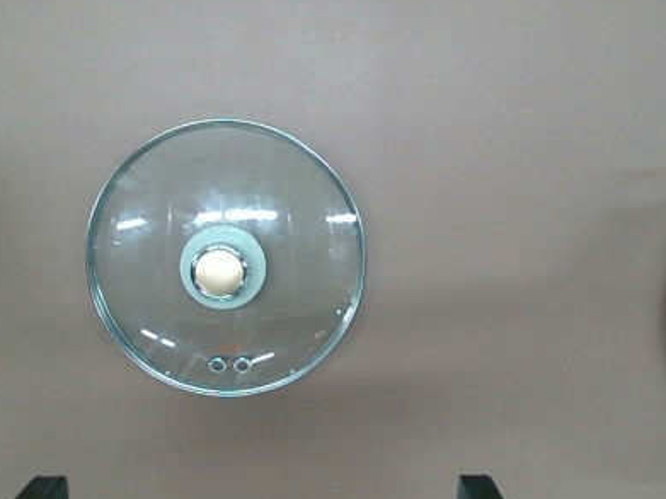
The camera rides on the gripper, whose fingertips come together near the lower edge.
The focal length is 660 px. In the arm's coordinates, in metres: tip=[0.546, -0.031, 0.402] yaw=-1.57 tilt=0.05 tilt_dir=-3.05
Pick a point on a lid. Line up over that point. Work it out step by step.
Lid: at (223, 258)
Going straight down, the gripper lands at: (292, 248)
Error right in the image ≈ -0.052 m
Error up in the image ≈ 0.002 m
Image right, in the arm's axes = (cos(yaw), sin(yaw)) = (cos(-1.57), sin(-1.57)) = (0.001, -1.000)
Image up, in the arm's axes = (-sin(yaw), cos(yaw)) = (1.000, 0.001)
Move = error right * image right + error up * image up = -0.052 * (0.001, -1.000) + 0.002 * (1.000, 0.001) = (0.002, 0.052) m
Target = tip + move = (0.546, -0.031) + (0.002, 0.052) = (0.548, 0.021) m
Length of the move = sqrt(0.002^2 + 0.052^2) = 0.052 m
Lined up to begin with (within 0.02 m)? 0.052 >= 0.02, so no
